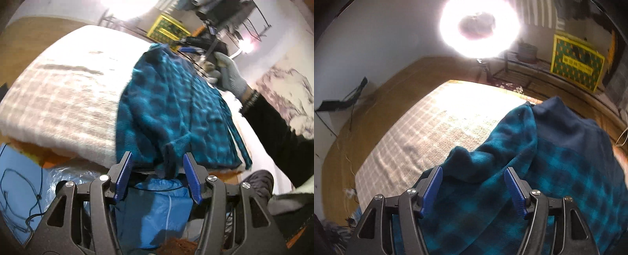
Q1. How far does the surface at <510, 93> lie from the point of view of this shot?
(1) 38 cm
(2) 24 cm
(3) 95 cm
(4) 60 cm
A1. (1)

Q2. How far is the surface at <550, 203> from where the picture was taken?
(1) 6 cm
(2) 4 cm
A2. (1)

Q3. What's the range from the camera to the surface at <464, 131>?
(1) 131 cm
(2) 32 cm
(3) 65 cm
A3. (2)

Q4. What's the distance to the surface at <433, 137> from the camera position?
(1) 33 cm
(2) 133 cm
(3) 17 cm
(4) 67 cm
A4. (1)

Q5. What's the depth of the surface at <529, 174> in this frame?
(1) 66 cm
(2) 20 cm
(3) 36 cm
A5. (2)

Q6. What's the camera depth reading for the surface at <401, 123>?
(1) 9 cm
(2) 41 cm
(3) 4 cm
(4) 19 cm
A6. (2)

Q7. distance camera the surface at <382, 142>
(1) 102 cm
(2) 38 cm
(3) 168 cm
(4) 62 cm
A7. (2)

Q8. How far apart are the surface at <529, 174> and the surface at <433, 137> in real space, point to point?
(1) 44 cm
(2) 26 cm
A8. (2)

